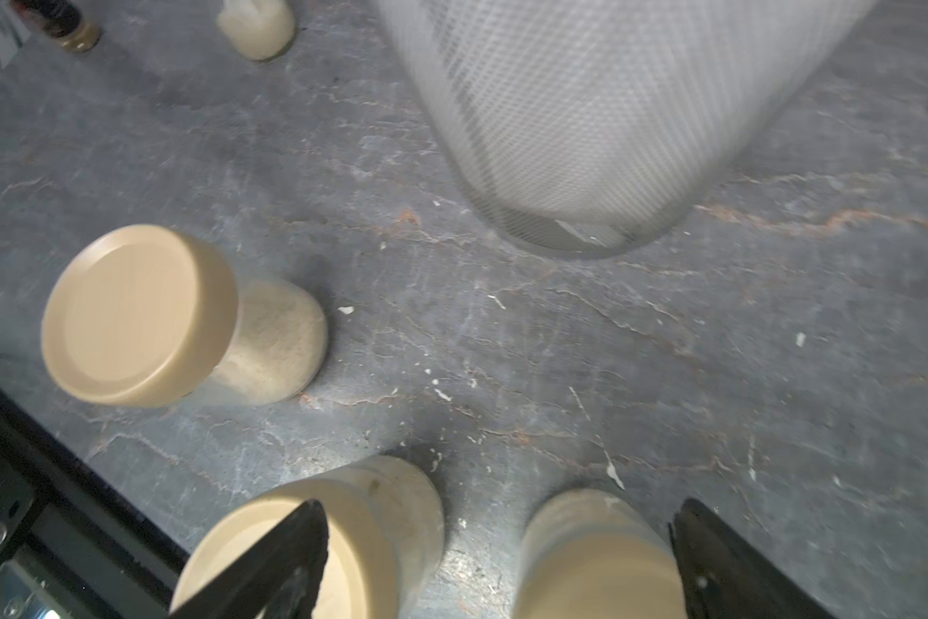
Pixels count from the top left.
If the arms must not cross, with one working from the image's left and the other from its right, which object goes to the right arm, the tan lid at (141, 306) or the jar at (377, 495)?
the jar

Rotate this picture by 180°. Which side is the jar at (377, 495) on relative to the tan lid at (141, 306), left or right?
left

